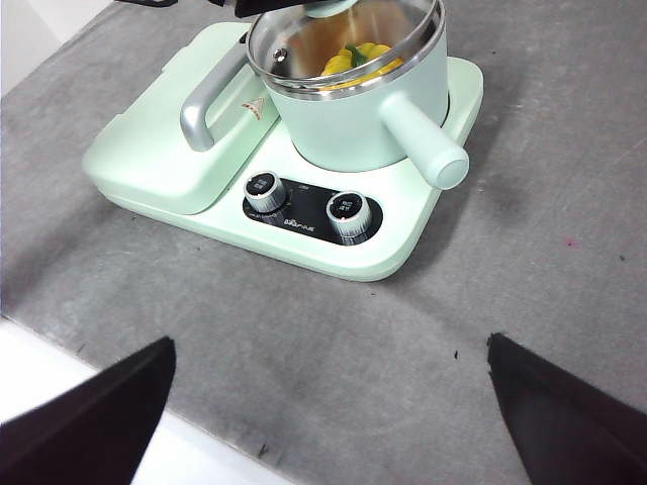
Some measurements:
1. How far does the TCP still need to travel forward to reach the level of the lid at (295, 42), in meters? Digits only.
0.315
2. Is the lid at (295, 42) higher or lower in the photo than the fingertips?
higher
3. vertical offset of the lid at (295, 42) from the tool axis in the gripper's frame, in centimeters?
8.8 up
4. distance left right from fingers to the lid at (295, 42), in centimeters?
3.0 left
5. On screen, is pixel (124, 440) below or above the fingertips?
below
